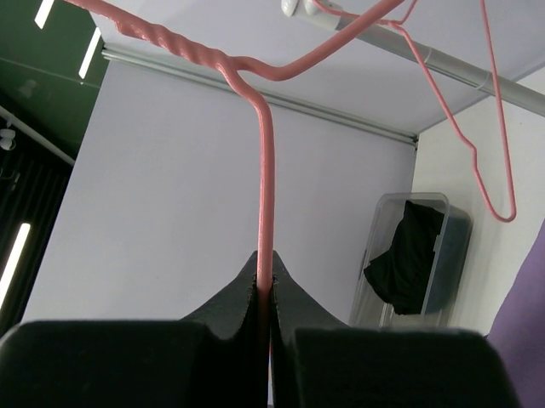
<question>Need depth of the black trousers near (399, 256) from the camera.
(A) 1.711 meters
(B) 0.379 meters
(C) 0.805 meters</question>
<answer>C</answer>
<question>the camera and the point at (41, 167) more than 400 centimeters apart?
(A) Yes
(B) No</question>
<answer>B</answer>
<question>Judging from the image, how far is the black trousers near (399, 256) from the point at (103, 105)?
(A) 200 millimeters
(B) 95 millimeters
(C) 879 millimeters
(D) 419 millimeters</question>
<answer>C</answer>
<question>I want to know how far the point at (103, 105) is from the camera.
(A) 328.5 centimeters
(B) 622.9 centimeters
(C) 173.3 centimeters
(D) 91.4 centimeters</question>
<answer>D</answer>
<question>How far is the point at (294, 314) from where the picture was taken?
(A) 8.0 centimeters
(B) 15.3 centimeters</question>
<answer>A</answer>
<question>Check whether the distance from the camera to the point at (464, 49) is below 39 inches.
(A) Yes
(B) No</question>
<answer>A</answer>
